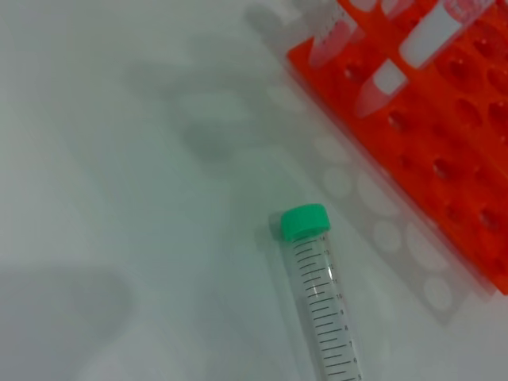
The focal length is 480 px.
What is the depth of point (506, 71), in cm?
24.1
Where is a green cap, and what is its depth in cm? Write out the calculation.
Position in the image: (302, 221)
Opposite edges: (281, 226), (327, 215)
Size in the image = √((327 − 281)² + (226 − 215)²) = 47 px
True size ≈ 2.1 cm
Depth = focal length × true size ÷ size in the image = 480 × 2.1 ÷ 47 = 21.4 cm
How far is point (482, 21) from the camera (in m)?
0.252
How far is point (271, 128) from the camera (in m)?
0.242
